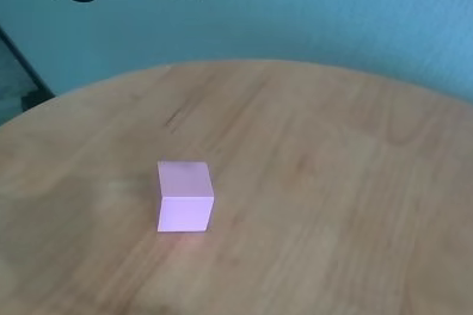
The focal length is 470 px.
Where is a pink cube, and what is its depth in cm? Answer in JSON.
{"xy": [186, 183], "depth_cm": 27.2}
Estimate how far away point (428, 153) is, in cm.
37.5
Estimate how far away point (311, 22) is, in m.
0.587
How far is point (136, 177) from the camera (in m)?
0.314
